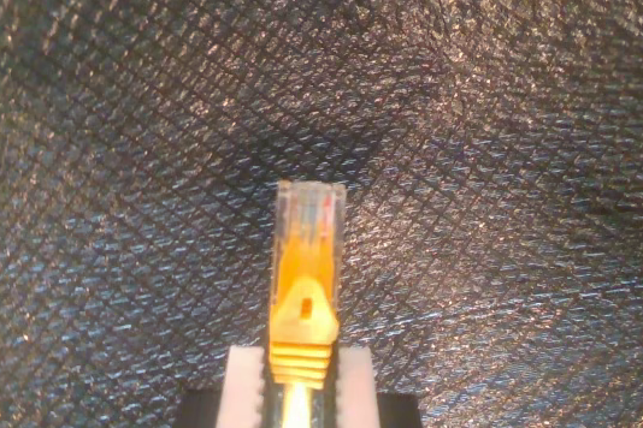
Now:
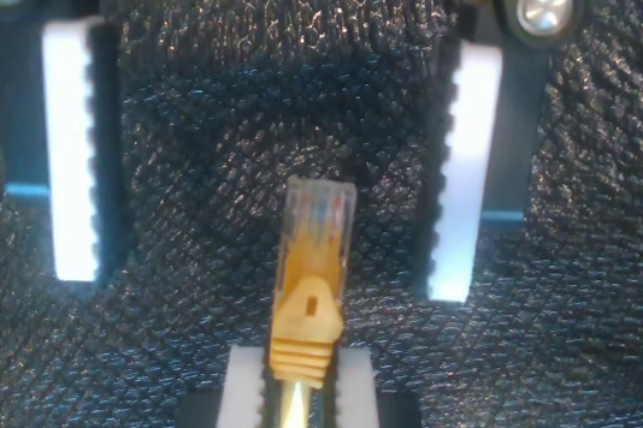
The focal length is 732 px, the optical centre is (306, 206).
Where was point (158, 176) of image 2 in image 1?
[122, 23]
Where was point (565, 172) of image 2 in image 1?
[579, 15]
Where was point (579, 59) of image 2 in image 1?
out of view
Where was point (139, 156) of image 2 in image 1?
[99, 1]
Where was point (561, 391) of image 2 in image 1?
[564, 254]
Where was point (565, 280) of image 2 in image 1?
[573, 136]
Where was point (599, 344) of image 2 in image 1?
[607, 204]
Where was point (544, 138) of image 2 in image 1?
out of view
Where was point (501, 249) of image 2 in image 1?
[504, 102]
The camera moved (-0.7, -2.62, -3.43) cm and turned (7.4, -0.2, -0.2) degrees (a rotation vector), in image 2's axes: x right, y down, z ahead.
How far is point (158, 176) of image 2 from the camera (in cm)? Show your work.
In image 1: (122, 23)
Lens distortion: small
With the camera's turn undone = (122, 23) rotated by (-7.4, 0.2, 0.2) degrees = (129, 120)
Shift in y = 120 - 176 = -56 px
Pixels from centre = 120 - 206 = -86 px
Depth = (focal length × move down - pixels from centre × move ahead) / shift = (732 × (-2.62) - (-86) × (-3.43)) / (-56) = (-1917.84 - 294.98) / (-56) = -2212.82 / (-56) = 39.5 cm
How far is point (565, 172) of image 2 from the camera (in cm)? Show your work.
In image 1: (579, 15)
Lens distortion: small
With the camera's turn undone = (579, 15) rotated by (-7.4, 0.2, 0.2) degrees = (576, 114)
Shift in y = 114 - 172 = -58 px
Pixels from centre = 114 - 206 = -92 px
Depth = (focal length × move down - pixels from centre × move ahead) / shift = (732 × (-2.62) - (-92) × (-3.43)) / (-58) = (-1917.84 - 315.56) / (-58) = -2233.4 / (-58) = 38.5 cm
